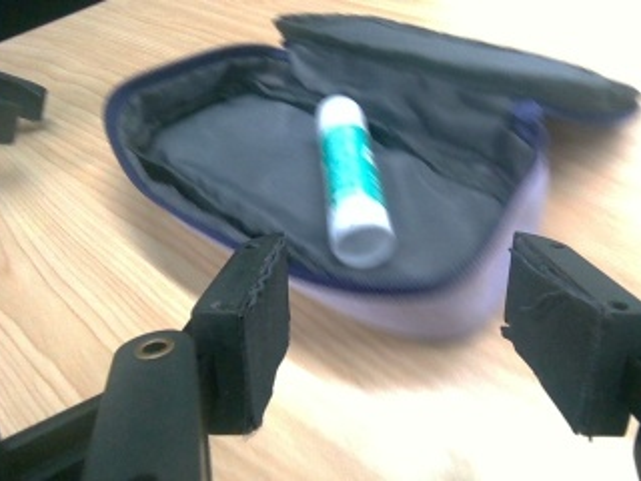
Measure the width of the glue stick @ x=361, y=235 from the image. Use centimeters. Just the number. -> 2.3
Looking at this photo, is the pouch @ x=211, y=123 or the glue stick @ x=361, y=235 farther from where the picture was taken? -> pouch
